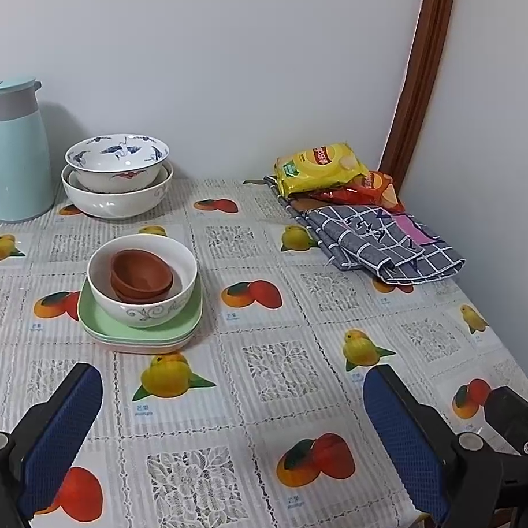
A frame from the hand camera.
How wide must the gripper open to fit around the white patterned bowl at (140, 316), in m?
I'd put it at 0.121 m.

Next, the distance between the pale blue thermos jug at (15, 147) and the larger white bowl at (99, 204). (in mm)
Close to 174 mm.

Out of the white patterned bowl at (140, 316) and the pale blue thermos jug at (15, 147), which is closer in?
The white patterned bowl is closer.

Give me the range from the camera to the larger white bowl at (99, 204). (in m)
That's 0.509 m.

